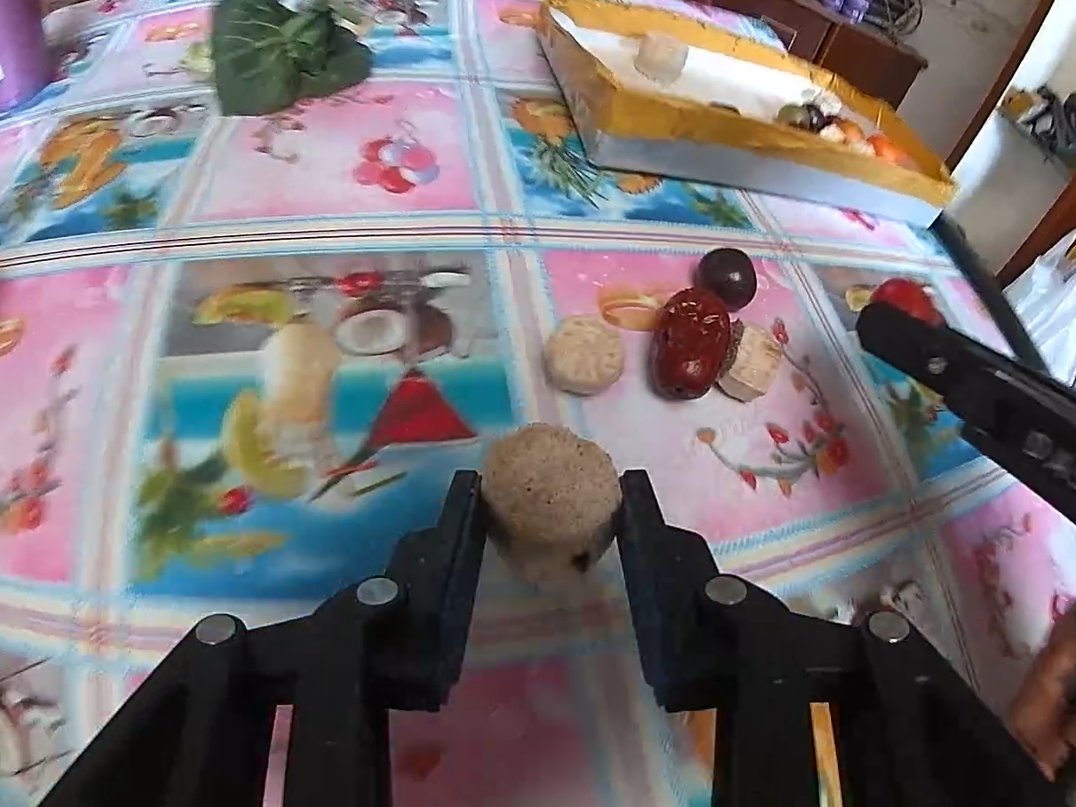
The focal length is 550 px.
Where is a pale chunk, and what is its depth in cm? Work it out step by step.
Position in the image: (754, 367)
Opposite edges: (737, 399), (766, 331)
Size in pixels = √((766 - 737)² + (399 - 331)²) = 74 px
True size ≈ 2.6 cm
Distance = focal length × true size / size in pixels = 550 × 2.6 / 74 = 19.3 cm
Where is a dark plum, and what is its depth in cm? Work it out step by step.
Position in the image: (727, 277)
Opposite edges: (703, 256), (755, 295)
Size in pixels = √((755 - 703)² + (295 - 256)²) = 65 px
True size ≈ 2.7 cm
Distance = focal length × true size / size in pixels = 550 × 2.7 / 65 = 22.8 cm
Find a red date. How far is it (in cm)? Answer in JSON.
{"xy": [692, 342], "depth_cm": 18.1}
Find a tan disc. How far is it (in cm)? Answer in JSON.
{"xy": [584, 353], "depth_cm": 16.7}
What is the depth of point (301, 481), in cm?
14.4
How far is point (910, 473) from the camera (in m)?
0.20
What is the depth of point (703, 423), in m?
0.19
